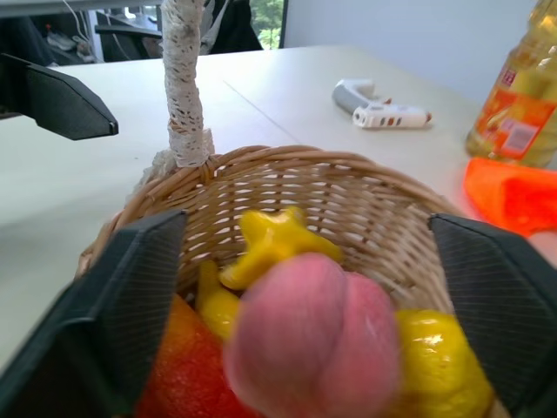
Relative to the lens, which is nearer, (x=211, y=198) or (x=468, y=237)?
(x=468, y=237)

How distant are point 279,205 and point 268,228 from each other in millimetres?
39

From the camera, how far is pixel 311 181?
0.738ft

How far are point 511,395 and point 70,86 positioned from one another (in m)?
0.185

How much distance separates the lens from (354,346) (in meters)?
0.119

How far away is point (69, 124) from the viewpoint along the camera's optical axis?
0.153 meters

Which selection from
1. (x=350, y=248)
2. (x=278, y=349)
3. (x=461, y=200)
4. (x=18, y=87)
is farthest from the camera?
(x=461, y=200)

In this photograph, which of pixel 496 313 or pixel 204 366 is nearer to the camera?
pixel 496 313

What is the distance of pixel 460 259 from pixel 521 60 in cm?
43.4

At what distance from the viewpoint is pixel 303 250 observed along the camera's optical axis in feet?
0.642

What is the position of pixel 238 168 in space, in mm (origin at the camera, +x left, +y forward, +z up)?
(21, 205, 23)

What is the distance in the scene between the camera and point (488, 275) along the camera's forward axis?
0.073m

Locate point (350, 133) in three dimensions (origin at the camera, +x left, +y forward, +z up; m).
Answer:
(-0.105, 0.477, 0.102)

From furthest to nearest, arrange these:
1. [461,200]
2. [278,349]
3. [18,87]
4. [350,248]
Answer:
[461,200] → [350,248] → [18,87] → [278,349]

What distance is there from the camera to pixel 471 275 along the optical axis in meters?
0.080

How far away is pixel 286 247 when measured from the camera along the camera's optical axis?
0.629 ft

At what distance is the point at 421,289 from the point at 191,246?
0.473 feet

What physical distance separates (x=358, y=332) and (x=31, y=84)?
7.03 inches

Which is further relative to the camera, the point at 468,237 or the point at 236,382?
the point at 236,382

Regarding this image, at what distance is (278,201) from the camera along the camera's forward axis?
23.1 centimetres

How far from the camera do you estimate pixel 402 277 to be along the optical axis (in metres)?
0.224

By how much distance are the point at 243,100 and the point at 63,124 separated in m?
0.397

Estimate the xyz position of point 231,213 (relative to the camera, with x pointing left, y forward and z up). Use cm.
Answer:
(2.8, 22.2, -0.4)
